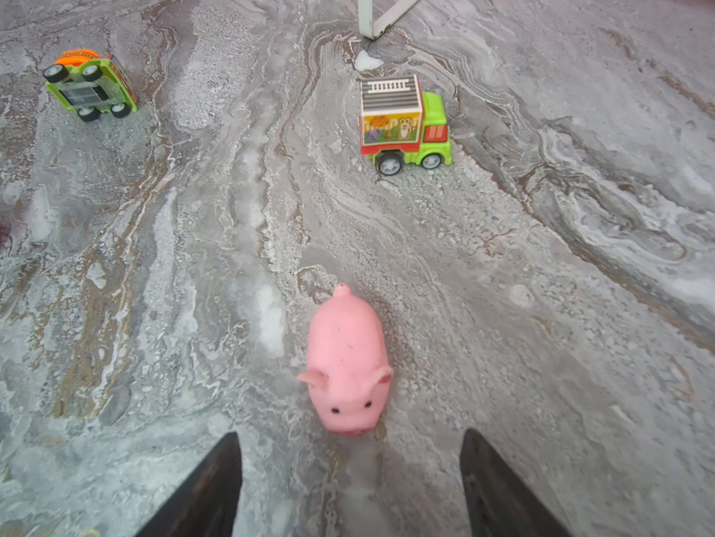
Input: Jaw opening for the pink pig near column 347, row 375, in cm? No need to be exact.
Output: approximately 3 centimetres
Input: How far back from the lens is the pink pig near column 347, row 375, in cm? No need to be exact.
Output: approximately 11 centimetres
